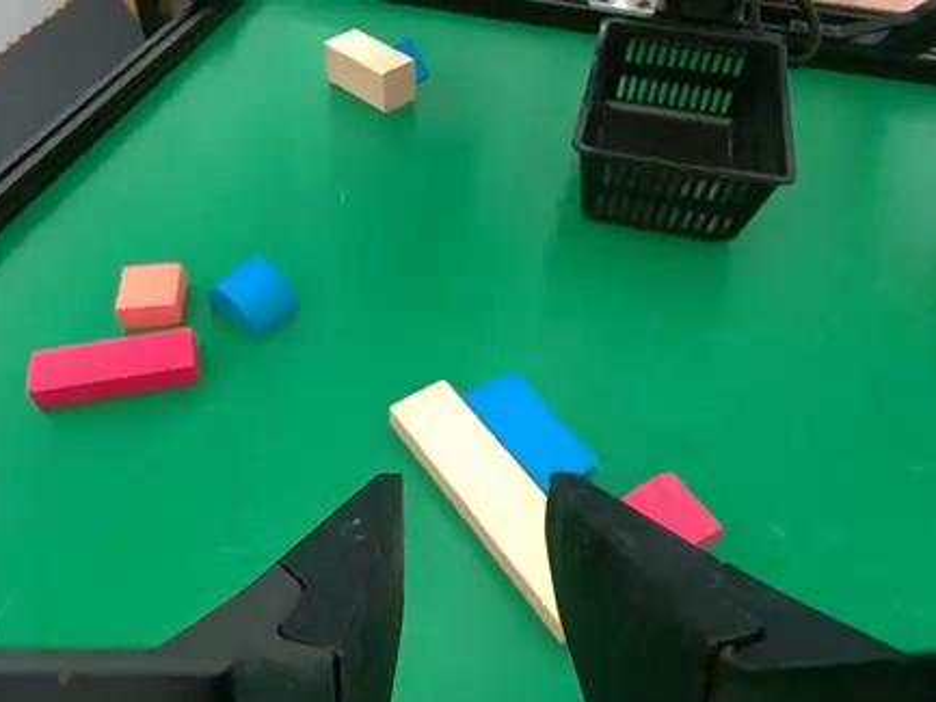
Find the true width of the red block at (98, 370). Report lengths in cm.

2.7 centimetres

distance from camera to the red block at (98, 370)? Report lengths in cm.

32.2 centimetres

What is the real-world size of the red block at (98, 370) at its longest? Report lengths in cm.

7.7 centimetres

